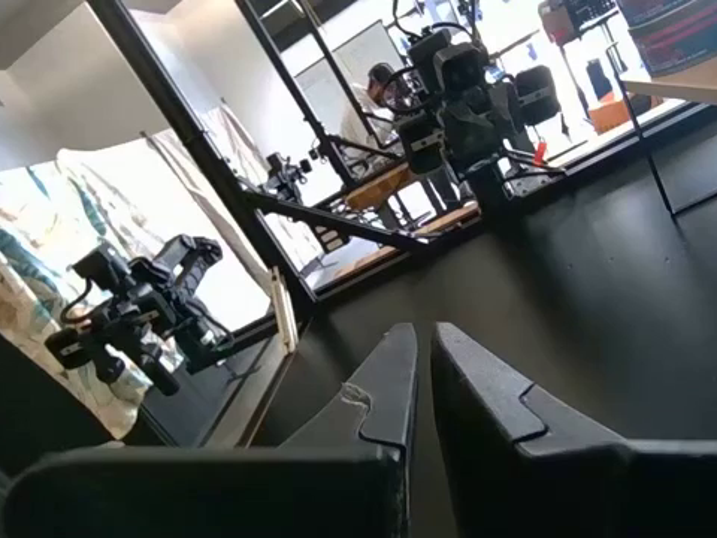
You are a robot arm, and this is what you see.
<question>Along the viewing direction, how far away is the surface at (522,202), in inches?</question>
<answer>About 28.5 inches from the camera.</answer>
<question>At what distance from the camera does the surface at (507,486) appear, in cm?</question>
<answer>Somewhere near 6.2 centimeters.</answer>
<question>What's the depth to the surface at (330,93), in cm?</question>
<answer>276.9 centimeters or so.</answer>
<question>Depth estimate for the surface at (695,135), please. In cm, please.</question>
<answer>About 62.1 centimeters.</answer>
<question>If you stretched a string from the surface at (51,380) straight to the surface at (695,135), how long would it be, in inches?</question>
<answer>About 109.4 inches.</answer>
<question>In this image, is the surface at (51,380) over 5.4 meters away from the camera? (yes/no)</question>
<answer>no</answer>
